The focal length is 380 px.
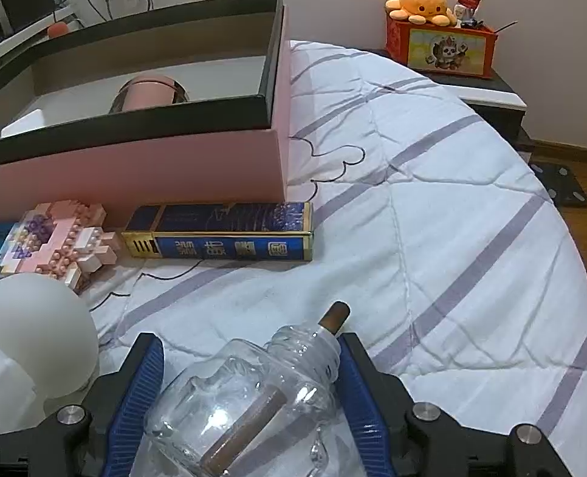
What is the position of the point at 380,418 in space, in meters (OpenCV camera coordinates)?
(0.020, 0.039, 0.074)

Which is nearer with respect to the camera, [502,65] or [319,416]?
[319,416]

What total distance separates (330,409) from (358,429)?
0.058ft

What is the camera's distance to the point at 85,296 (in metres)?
0.139

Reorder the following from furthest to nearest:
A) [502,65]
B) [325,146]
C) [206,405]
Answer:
[502,65] → [325,146] → [206,405]

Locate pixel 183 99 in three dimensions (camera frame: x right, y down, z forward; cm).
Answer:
(-5.9, -7.8, 19.1)

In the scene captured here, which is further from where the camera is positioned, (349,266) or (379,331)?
(349,266)

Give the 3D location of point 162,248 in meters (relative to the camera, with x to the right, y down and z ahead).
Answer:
(-0.054, 0.004, 0.148)

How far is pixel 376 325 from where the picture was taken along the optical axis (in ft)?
0.407

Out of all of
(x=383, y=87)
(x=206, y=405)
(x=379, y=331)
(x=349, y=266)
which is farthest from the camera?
(x=383, y=87)

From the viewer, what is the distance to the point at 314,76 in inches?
10.39

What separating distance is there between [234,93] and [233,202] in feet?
0.437

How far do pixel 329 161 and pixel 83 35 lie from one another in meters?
0.300

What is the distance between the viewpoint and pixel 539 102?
1.229m

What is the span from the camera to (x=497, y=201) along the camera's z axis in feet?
0.536

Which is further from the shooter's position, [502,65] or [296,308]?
[502,65]

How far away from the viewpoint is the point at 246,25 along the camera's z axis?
0.298 metres

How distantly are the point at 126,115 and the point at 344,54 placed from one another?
0.745 ft

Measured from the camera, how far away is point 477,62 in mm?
962

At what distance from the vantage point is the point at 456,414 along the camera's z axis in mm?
100

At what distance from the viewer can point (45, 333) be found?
0.302ft

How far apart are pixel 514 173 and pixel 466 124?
0.050 metres

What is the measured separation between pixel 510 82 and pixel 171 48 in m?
1.375
